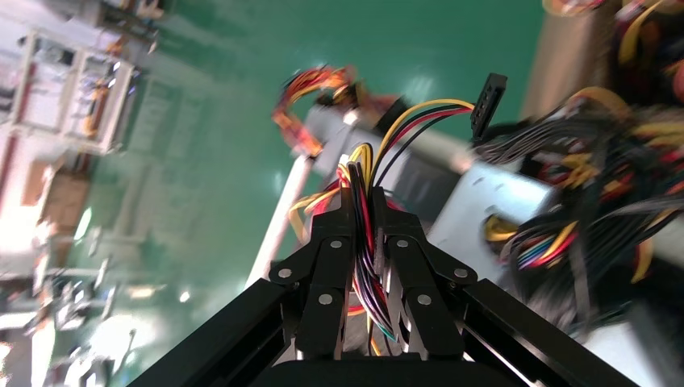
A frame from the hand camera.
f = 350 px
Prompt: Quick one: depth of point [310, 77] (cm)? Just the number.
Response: 47.1

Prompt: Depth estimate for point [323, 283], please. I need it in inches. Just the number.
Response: 4.0

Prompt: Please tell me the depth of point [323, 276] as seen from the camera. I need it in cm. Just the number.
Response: 10.6

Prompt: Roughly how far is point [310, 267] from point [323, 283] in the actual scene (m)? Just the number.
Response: 0.012

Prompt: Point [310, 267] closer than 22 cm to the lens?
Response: yes

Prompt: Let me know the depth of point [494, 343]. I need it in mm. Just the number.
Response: 97

